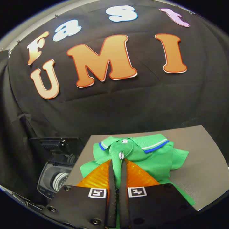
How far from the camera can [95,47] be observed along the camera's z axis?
18.64 inches

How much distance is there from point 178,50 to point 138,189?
73.5 cm

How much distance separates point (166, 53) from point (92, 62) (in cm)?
44.9

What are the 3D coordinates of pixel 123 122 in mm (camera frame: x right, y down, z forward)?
(67, 69, 731)

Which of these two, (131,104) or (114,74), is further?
(131,104)

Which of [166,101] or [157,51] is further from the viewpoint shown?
[166,101]

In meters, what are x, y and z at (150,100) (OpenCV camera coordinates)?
(0.230, -0.104, 0.617)

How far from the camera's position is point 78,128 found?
826 millimetres

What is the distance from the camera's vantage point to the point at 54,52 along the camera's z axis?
0.496m

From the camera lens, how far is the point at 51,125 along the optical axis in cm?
87.4

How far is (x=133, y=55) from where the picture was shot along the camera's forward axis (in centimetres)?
48.6

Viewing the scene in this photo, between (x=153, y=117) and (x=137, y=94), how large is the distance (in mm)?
219

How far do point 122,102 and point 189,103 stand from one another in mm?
482

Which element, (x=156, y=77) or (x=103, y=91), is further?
(x=103, y=91)

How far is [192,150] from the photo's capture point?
0.613ft

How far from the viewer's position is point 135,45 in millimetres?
451

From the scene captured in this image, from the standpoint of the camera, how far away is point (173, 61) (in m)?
0.461
